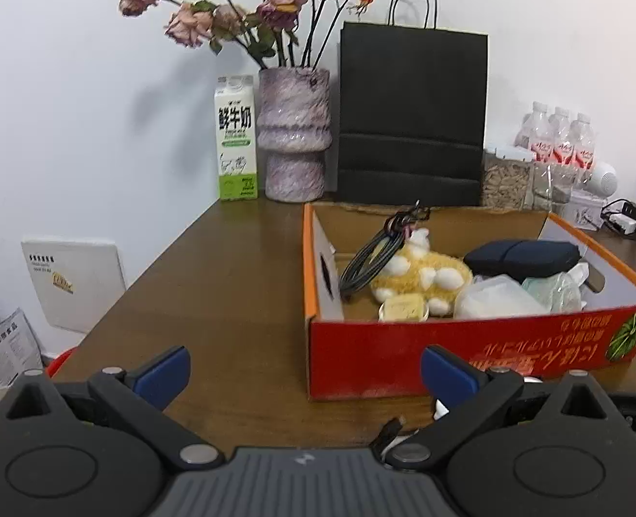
What's the z-distance of the spot at pixel (334, 77) from the camera? Give it in millimetres.
Approx. 635 mm

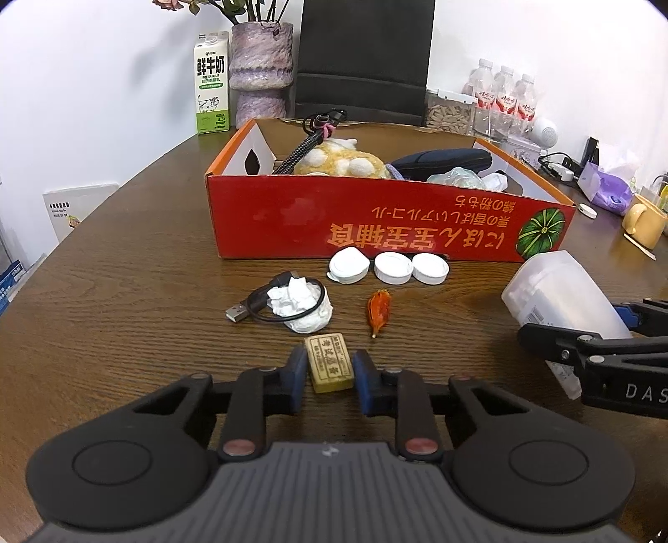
What's the z-distance of the spot at pixel (517, 167) from the camera? Give it in millimetres.
Approx. 316 mm

